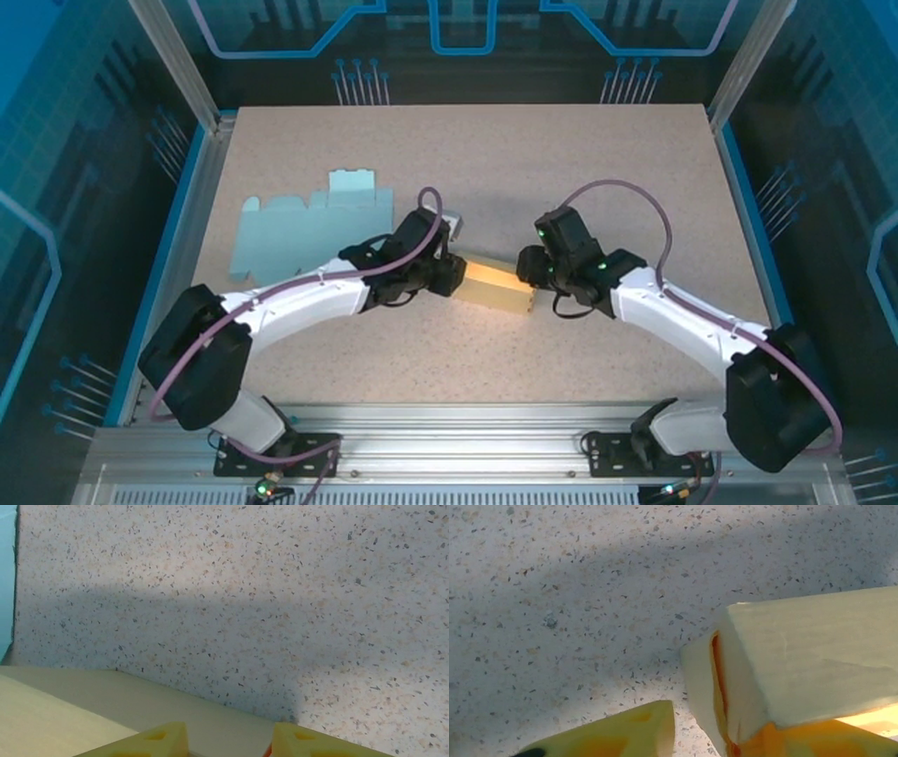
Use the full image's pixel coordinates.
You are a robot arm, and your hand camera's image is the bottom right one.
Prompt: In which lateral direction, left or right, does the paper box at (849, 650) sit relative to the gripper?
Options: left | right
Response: right

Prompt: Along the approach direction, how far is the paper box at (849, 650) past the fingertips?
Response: 0.8cm

